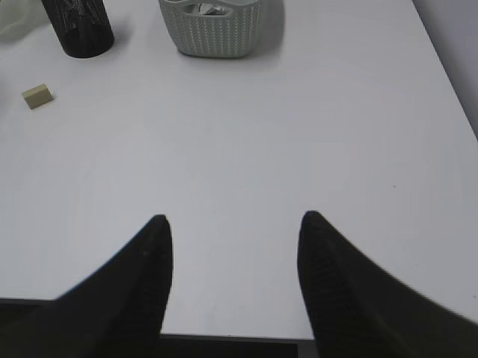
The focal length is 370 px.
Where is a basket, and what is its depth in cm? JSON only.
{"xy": [229, 35], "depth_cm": 49.2}
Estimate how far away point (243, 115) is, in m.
0.459
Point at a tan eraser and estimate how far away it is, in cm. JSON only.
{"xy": [37, 96], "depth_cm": 47.0}
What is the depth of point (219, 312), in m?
0.311
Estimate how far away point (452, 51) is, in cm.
51.8
